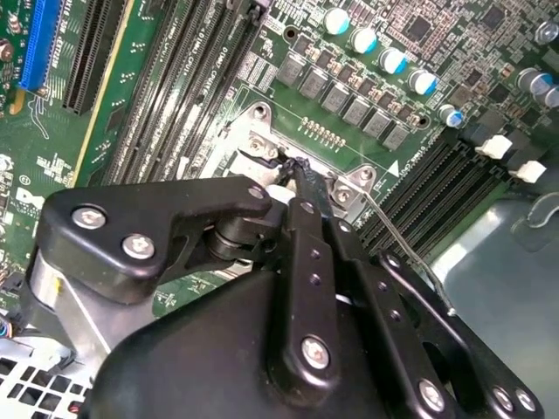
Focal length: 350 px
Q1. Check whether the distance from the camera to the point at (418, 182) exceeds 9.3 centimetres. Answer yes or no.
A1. Yes.

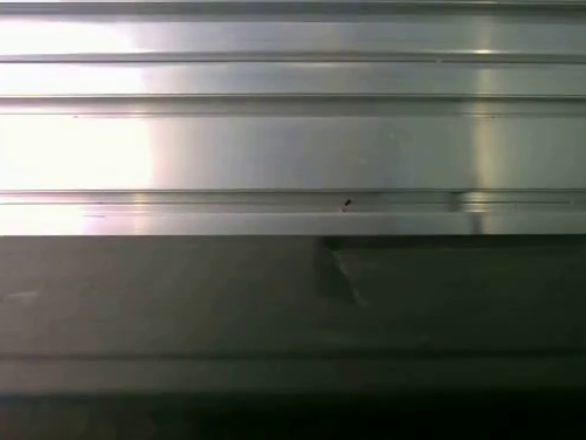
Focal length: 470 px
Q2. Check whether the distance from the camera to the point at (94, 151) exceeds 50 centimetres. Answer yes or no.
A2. No.

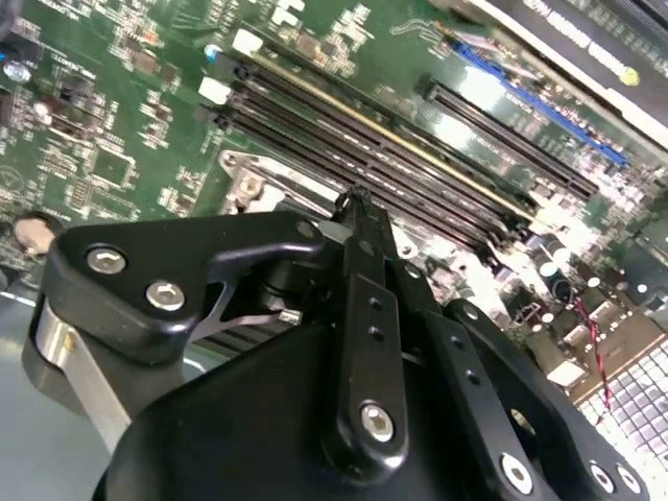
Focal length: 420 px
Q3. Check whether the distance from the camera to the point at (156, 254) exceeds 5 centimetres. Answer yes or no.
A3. Yes.

